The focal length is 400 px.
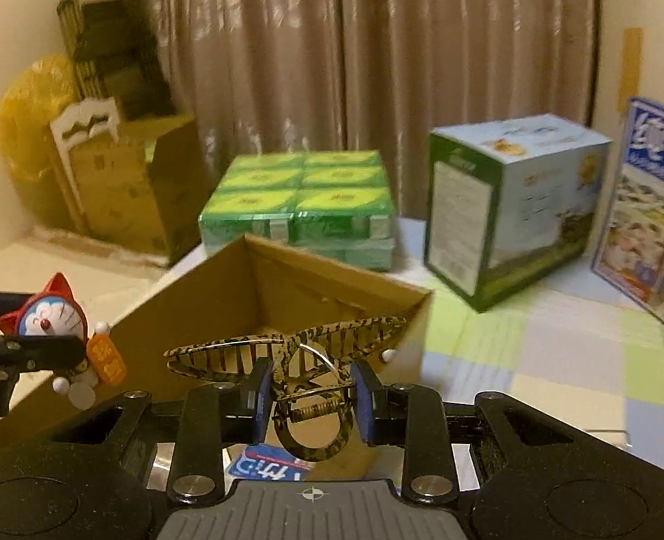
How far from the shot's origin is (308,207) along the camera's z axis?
0.537 meters

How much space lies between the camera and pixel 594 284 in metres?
0.522

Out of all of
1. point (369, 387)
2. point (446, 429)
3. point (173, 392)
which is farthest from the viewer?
point (173, 392)

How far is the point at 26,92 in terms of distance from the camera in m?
1.034

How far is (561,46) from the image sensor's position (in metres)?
1.043

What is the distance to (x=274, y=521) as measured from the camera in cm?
4.9

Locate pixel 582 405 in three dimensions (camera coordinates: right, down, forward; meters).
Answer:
(0.274, 0.145, 0.362)

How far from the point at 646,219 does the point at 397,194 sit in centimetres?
113.9

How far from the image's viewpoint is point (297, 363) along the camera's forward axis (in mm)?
141

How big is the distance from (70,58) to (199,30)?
57.7 cm

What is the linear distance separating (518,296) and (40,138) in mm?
1510

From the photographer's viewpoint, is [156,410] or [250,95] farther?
[250,95]

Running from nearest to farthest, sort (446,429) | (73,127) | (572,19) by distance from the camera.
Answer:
(446,429) < (572,19) < (73,127)

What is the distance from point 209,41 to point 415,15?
34.69 inches

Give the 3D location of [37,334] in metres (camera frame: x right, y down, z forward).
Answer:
(-0.152, 0.033, 0.168)

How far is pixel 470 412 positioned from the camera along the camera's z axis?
0.287 feet

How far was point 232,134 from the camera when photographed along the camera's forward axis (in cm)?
172.2

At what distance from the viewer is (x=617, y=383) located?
37.5cm

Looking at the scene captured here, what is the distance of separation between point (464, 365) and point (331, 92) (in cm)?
129.6

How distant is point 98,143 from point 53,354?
4.000ft

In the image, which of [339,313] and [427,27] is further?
[427,27]

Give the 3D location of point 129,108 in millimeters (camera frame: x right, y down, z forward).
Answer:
(-909, -738, 1569)

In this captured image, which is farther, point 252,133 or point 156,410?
point 252,133
